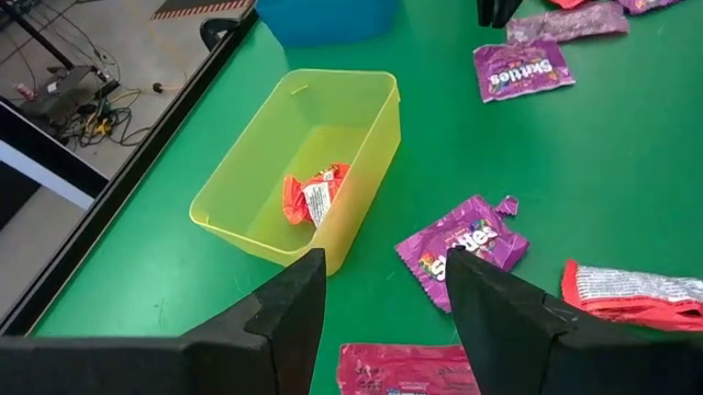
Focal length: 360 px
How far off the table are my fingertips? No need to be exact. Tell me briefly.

The tips are 16 cm up.

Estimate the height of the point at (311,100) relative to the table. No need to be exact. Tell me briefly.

It's 3 cm up.

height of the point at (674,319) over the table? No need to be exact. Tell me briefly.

Its height is 2 cm.

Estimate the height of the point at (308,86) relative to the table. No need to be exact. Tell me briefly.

Its height is 5 cm.

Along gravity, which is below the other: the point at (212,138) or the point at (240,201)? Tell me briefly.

The point at (212,138) is lower.

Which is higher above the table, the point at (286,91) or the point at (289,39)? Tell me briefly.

The point at (286,91) is higher.

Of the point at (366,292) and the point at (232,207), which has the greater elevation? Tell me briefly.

It's the point at (232,207).

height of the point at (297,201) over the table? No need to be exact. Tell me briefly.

It's 3 cm up.

